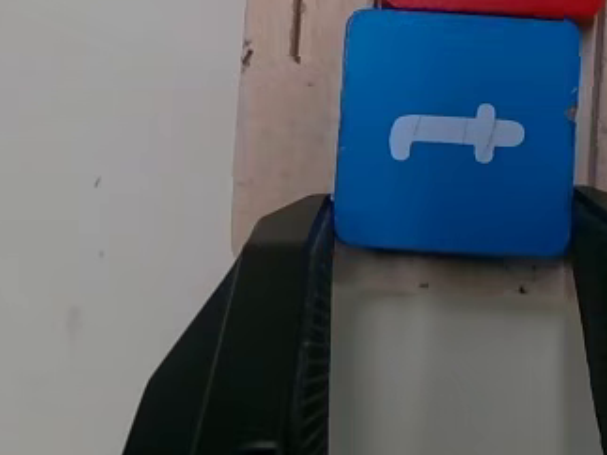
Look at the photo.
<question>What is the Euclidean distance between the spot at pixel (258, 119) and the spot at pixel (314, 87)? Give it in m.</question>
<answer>0.010 meters.</answer>
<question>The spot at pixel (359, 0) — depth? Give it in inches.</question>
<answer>4.4 inches.</answer>
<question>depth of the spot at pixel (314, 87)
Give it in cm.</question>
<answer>11.5 centimeters.</answer>
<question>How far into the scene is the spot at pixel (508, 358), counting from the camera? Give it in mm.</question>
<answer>111 millimeters.</answer>
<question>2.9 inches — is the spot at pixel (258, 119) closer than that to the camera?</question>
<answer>No.</answer>
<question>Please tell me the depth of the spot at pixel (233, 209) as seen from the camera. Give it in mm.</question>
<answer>111 millimeters.</answer>
